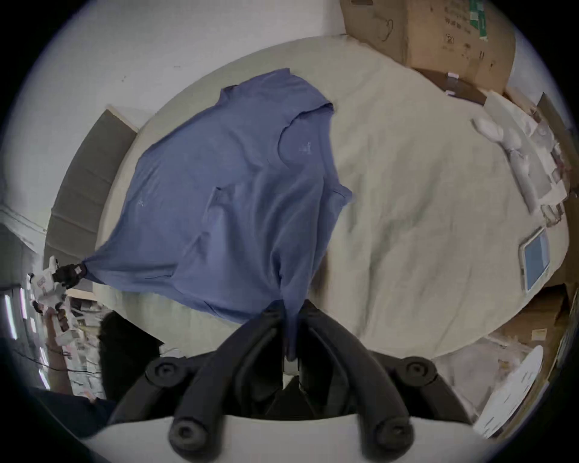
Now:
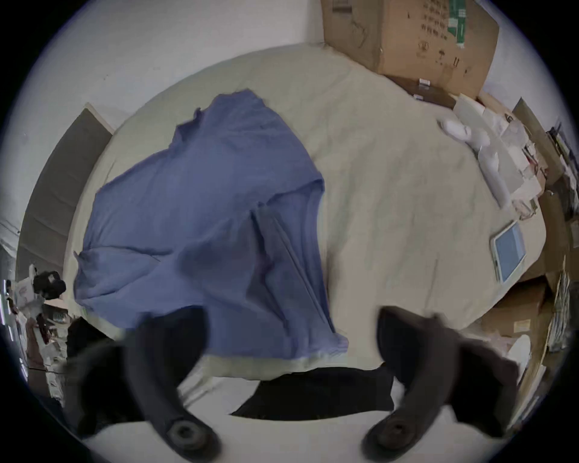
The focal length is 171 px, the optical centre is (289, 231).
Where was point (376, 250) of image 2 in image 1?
[415, 257]
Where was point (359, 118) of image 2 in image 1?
[394, 115]
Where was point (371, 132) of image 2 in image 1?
[408, 132]
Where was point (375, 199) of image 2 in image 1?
[415, 204]
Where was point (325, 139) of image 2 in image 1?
[364, 139]
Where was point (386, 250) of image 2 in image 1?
[425, 257]
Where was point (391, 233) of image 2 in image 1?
[430, 240]
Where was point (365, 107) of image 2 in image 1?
[399, 103]
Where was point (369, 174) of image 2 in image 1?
[410, 177]
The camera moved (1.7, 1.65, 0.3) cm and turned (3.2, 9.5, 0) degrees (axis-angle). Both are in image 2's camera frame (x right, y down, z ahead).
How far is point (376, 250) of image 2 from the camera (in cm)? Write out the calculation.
Match in image 1: (415, 257)
Lens distortion: too large to triangulate
Estimated depth ≈ 16.5 cm
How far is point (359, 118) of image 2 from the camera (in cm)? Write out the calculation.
Match in image 1: (394, 115)
Lens distortion: too large to triangulate
Estimated depth ≈ 23.6 cm
